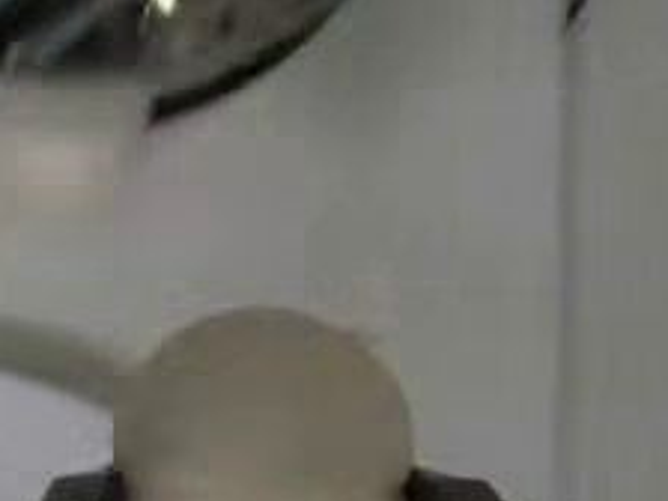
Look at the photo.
Could you check which is nearer to the camera, the point at column 535, row 111 or the point at column 123, row 234?
The closer one is the point at column 123, row 234.
what depth is the point at column 210, row 156 at
Measure in centimeters. Round it.
Roughly 52 cm from the viewpoint.
What's the 3D distance the point at column 123, row 234 to the point at column 541, row 359, in centimeters? Round it.
That's roughly 25 cm.
Figure out whether the point at column 466, row 362 or the point at column 76, row 323 is nearer the camera.
The point at column 76, row 323, by the look of it.
Checking: how far is the point at column 466, row 362 from the point at column 210, row 156, in centimeters? Round it.
I get 19 cm.
Tell me the distance from the viewpoint to the point at column 389, row 272. Measure in centimeters. Round it.
It's roughly 55 cm from the lens.
